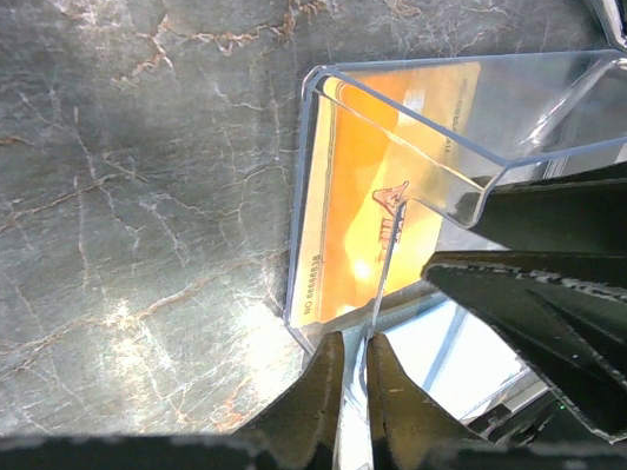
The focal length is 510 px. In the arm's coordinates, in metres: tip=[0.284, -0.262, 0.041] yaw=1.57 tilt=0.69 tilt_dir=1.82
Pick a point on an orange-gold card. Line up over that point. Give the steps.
Orange-gold card: at (381, 153)
Spot straight below the gripper: (289, 280)
Error right in the image ≈ 0.034 m
Error up in the image ≈ 0.036 m
Image right, in the arm's axes = (cos(yaw), sin(yaw)) = (cos(1.57), sin(1.57)) = (0.001, 1.000)
Image up, in the arm's axes = (-sin(yaw), cos(yaw)) = (-1.000, 0.001)
Move = error right · image right + error up · image up = 0.034 · (0.001, 1.000) + 0.036 · (-1.000, 0.001) = (-0.036, 0.034) m
Goal = tip + move = (0.284, -0.262) + (-0.036, 0.034) = (0.248, -0.228) m
Length of the move = √((-0.036)² + 0.034²) = 0.050 m
Already lined up (within 0.02 m)? 0.050 ≥ 0.02, so no
